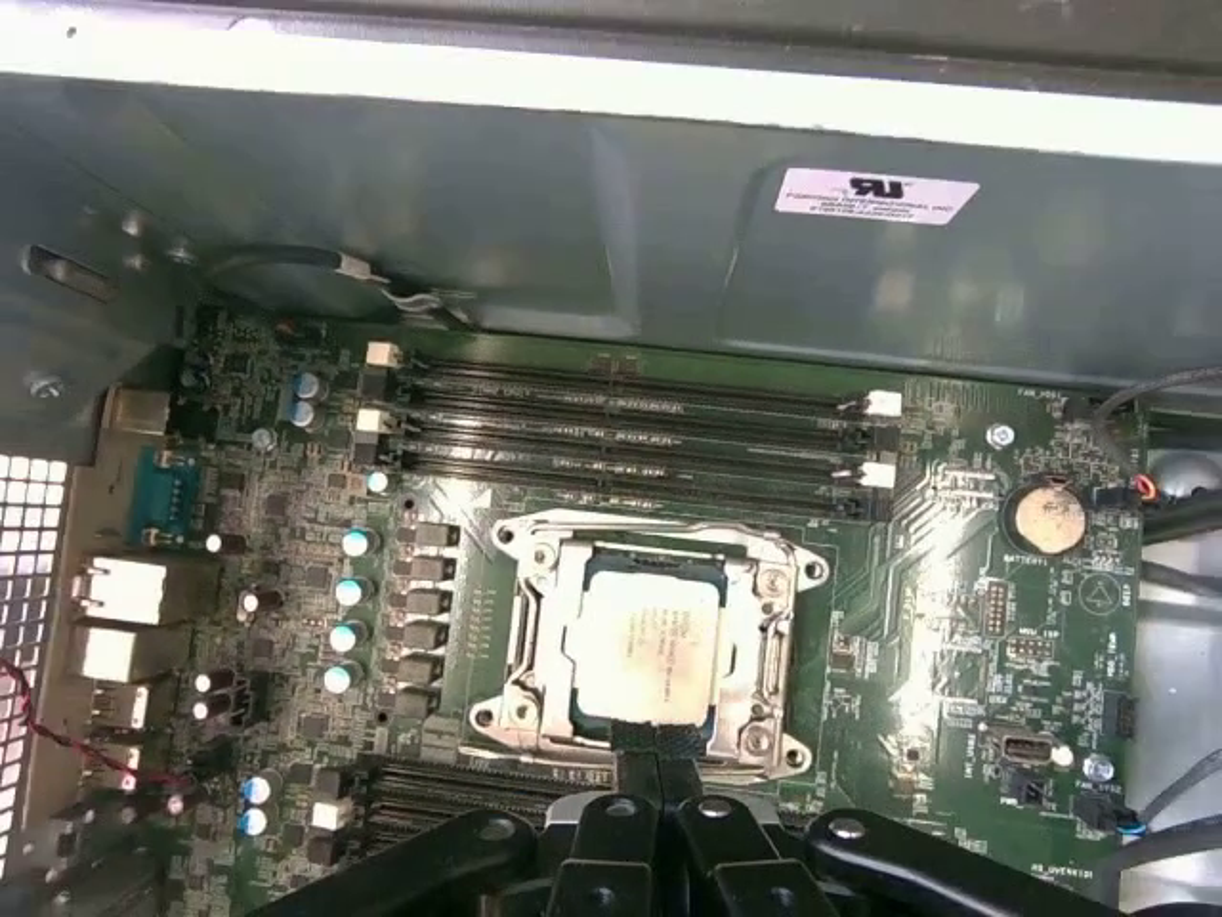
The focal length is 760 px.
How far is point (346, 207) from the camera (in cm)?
16.3
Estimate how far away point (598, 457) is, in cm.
23.6
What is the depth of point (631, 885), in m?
0.09
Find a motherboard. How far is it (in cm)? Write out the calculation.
Position in the image: (493, 549)
Edges: (209, 613), (1137, 582)
Apparent size = √((1137 − 209)² + (613 − 582)²) = 929 px
Physical size ≈ 28.8 cm
Depth = focal length × physical size ÷ apparent size = 760 × 28.8 ÷ 929 = 23.6 cm
